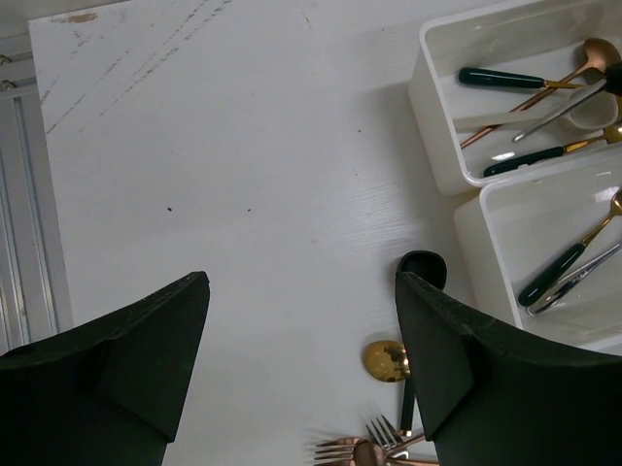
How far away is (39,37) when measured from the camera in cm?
40.1

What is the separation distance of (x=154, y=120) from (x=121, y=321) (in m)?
0.352

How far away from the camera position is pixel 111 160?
1.273 feet

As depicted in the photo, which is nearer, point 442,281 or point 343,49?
point 442,281

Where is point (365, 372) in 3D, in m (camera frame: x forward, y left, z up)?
(0.367, -0.050, -0.130)

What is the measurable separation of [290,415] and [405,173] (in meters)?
0.264

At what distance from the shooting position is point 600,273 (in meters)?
0.373

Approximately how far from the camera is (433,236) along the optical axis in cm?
38.1

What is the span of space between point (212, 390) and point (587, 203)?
416 mm

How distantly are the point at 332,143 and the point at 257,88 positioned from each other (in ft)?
0.323

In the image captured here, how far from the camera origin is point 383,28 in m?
0.404

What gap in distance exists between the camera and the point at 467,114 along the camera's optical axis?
38.9 cm

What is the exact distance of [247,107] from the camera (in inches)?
15.51

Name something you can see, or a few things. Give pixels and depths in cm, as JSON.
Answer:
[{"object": "brown scuff", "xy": [77, 17], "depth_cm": 40.3}]

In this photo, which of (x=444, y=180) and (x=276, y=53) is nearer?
(x=444, y=180)

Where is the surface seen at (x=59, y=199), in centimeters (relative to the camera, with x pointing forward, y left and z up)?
(38.4, 25.9, 4.0)

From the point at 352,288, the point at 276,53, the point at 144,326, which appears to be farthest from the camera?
the point at 276,53

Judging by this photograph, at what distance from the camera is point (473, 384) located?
0.249 feet
